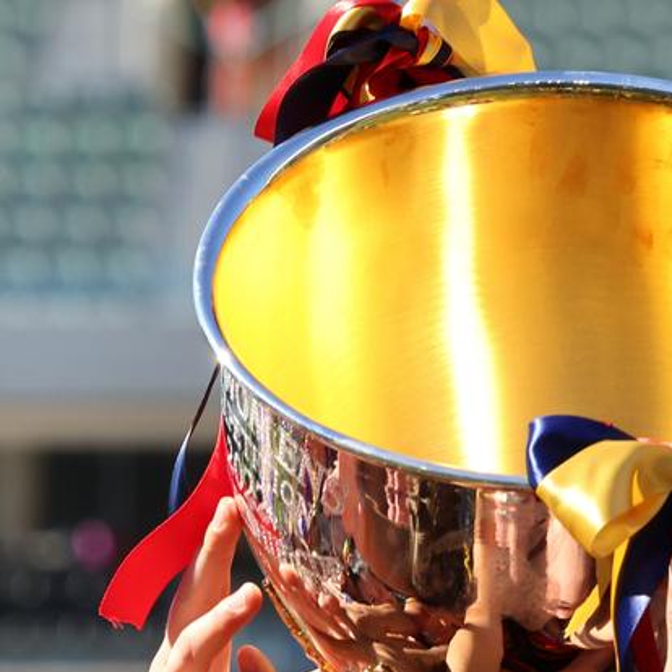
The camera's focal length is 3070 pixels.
### Give me the range from the camera to the red ribbon located at (166, 547). Roughly is fine.
About 1.3 m.

### Give me the range from the camera to the polished silver rim located at (570, 85). Roughly is fine.
About 1.3 m.

### Give me the range from the camera to the yellow ribbon located at (619, 500). Roughly is fine.
About 1.1 m.

